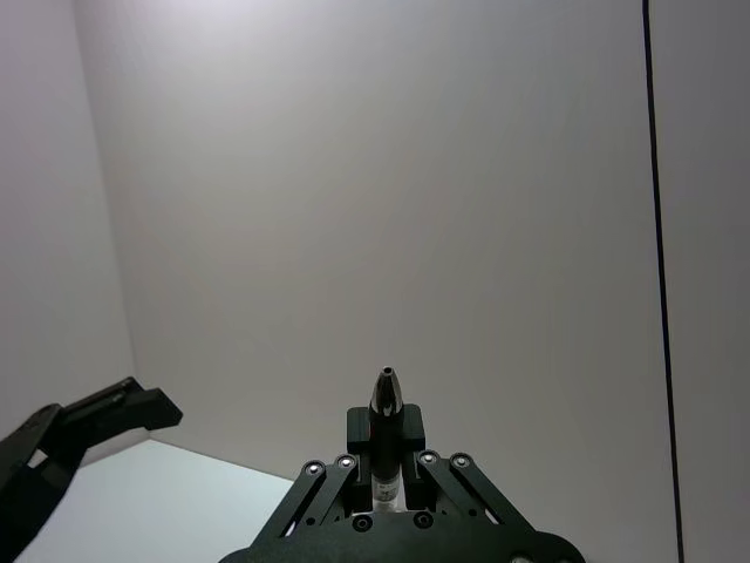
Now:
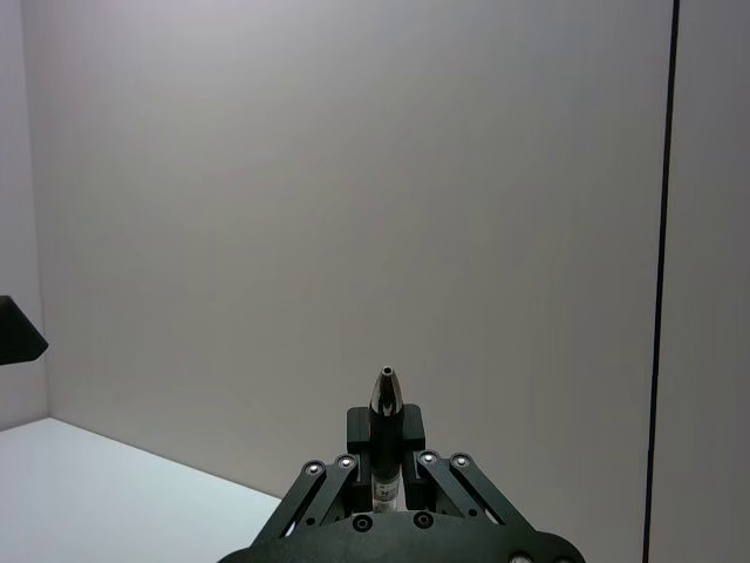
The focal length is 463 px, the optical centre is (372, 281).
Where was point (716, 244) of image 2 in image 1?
[709, 246]
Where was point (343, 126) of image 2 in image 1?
[367, 168]
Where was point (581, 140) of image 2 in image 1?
[577, 162]
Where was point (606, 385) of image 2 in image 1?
[625, 378]
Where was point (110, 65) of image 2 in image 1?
[164, 135]
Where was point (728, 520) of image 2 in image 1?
out of view
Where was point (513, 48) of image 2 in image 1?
[507, 87]
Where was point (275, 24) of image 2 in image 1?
[298, 86]
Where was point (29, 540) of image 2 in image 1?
[151, 542]
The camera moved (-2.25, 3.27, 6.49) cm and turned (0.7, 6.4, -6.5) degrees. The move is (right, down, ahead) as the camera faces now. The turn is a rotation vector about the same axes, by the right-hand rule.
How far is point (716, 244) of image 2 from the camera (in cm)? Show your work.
Same point in image 1: (709, 246)
Lens distortion: small
Without the rotation = (709, 246) rotated by (-0.7, -6.4, 6.5) degrees = (637, 287)
Shift in x = 637 − 716 = -79 px
Pixels from centre = 637 − 372 = 265 px
Depth = (focal length × move right − pixels from centre × move ahead) / shift = (463 × (-2.25) − 265 × 6.49) / (-79) = (-1041.75 − 1719.85) / (-79) = -2761.6 / (-79) = 35.0 cm
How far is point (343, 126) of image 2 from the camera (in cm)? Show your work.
Same point in image 1: (367, 168)
Lens distortion: small
Without the rotation = (367, 168) rotated by (-0.7, -6.4, 6.5) degrees = (328, 171)
Shift in y = 171 − 126 = 45 px
Pixels from centre = 171 − 281 = -110 px
Depth = (focal length × move down − pixels from centre × move ahead) / shift = (463 × 3.27 − (-110) × 6.49) / 45 = (1514.01 − (-713.9)) / 45 = 2227.91 / 45 = 49.5 cm
